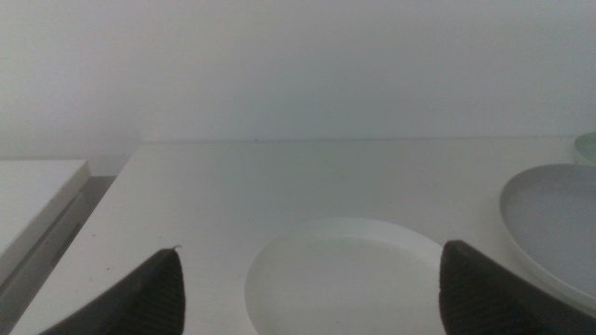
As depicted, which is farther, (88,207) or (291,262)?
(88,207)

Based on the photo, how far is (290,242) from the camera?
410 mm

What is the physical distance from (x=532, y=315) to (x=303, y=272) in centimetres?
31.7

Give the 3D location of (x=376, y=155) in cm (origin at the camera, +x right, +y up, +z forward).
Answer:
(11.4, 1.7, 60.5)

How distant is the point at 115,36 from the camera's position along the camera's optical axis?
56.8 centimetres

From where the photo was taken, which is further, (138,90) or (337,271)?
(138,90)

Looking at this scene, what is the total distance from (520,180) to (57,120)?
637 millimetres

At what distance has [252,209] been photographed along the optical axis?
0.479 meters

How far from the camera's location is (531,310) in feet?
0.263

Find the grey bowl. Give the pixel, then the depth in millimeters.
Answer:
(554, 219), 458 millimeters

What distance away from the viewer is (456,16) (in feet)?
1.881

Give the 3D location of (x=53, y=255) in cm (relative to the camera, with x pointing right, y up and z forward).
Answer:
(-28.2, -10.2, 49.1)

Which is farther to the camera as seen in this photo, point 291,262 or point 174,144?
point 174,144

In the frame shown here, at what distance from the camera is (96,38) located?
1.863 feet

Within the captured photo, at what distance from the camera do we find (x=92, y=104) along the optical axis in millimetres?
611

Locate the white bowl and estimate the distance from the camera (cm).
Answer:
(344, 271), 38.7 cm

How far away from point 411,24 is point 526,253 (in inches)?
13.49

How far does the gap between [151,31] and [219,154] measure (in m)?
0.189

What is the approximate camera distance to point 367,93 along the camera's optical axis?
618 millimetres
